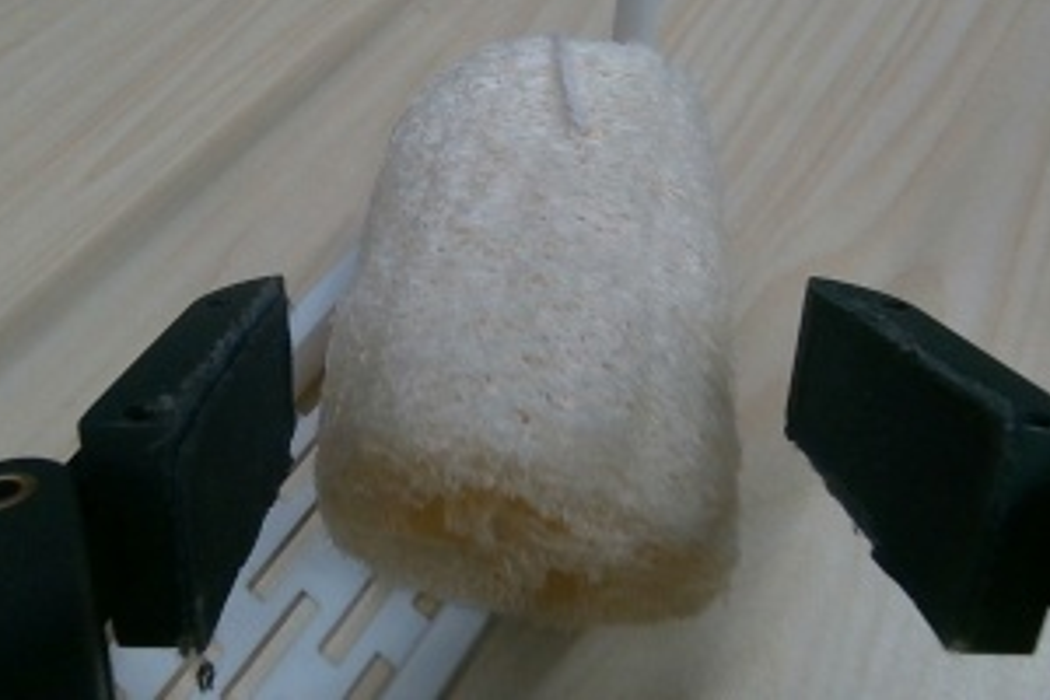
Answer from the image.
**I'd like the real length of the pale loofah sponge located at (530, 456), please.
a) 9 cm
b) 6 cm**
a

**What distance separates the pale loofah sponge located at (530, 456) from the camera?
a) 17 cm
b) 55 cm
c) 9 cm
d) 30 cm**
c

